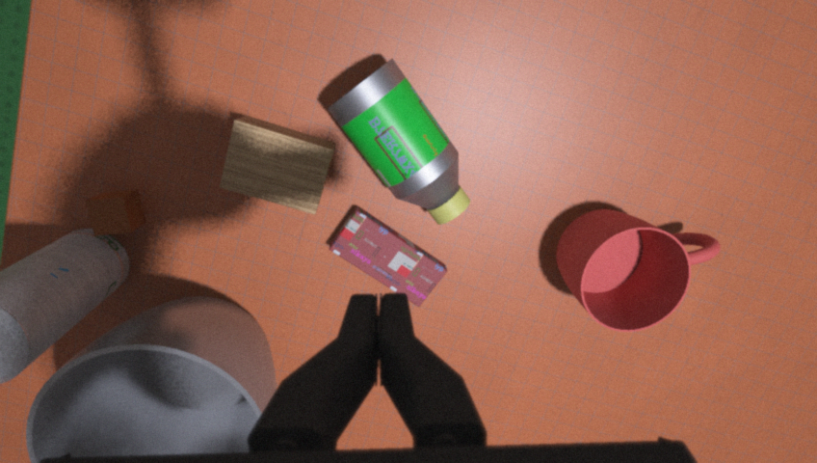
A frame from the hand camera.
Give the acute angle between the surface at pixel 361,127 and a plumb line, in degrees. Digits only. 56
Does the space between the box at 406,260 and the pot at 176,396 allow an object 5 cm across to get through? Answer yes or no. yes
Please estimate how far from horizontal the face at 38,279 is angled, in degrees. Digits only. 90
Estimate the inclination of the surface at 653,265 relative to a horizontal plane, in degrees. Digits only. 85
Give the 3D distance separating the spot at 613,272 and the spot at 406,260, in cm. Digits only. 17
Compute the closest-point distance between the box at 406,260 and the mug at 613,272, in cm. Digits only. 9
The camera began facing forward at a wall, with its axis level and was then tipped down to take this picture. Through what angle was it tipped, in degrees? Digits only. 72
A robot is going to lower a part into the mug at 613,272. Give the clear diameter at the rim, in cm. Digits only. 8
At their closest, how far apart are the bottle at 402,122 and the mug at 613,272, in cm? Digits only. 9
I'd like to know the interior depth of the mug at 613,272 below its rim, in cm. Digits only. 6
